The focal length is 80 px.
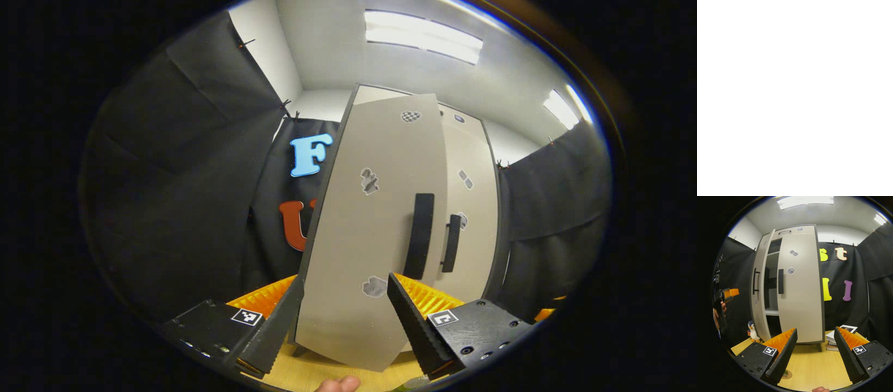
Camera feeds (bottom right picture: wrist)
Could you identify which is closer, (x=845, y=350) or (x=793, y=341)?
(x=845, y=350)

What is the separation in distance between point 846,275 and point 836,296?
33.8cm

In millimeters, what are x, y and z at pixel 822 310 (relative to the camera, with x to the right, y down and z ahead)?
(126, 87, 359)

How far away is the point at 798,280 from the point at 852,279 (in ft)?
2.725

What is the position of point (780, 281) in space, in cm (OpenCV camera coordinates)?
(-7.4, -6.9, 38.2)

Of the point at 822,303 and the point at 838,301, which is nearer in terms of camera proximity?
the point at 822,303

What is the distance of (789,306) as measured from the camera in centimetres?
38.3

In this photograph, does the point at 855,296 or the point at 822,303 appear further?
the point at 855,296

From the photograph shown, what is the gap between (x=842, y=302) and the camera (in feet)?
2.823

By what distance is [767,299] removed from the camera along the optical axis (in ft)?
2.708

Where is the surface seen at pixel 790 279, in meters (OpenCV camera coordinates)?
(-0.023, -0.081, 0.386)

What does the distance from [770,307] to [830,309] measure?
67.7 cm

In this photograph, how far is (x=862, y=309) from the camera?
0.780 m

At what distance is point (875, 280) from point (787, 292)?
0.993m

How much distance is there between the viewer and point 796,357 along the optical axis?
34.7 centimetres

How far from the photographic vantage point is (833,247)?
0.860 m

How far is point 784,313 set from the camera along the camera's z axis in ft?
1.267

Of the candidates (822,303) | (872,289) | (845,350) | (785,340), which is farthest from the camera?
(872,289)

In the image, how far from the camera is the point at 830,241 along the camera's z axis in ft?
2.848

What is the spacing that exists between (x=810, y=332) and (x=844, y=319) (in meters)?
0.750

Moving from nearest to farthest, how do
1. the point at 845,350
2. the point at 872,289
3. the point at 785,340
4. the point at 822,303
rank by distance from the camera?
the point at 845,350, the point at 785,340, the point at 822,303, the point at 872,289

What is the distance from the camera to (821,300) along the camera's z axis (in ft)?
1.187

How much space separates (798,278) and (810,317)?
0.211 metres
